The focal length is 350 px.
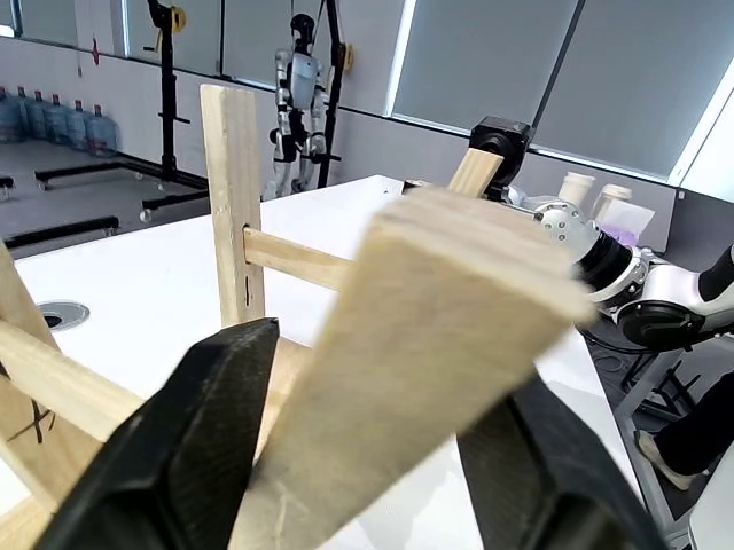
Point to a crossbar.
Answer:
(301, 259)

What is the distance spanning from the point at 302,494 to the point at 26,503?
0.223 metres

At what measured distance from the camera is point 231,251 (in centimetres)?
27.0

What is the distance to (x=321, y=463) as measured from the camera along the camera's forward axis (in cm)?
7.7

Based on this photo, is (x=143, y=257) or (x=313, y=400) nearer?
(x=313, y=400)

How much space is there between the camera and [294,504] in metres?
0.083

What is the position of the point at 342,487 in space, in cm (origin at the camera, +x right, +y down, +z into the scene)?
(-0.5, 4.2, 7.9)

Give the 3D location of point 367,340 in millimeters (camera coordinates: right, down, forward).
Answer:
(0, 7, 64)

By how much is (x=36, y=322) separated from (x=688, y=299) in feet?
1.669

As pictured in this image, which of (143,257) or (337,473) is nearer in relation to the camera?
(337,473)

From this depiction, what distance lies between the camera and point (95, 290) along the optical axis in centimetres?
39.1

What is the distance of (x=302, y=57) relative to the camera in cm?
165.6

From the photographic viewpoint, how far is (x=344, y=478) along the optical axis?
0.077 metres

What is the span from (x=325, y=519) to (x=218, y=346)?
5.0 cm

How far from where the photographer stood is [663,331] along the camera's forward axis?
1.158 ft

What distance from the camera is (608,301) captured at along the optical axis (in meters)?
0.387

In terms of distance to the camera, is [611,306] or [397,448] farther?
[611,306]

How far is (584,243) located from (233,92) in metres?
0.359
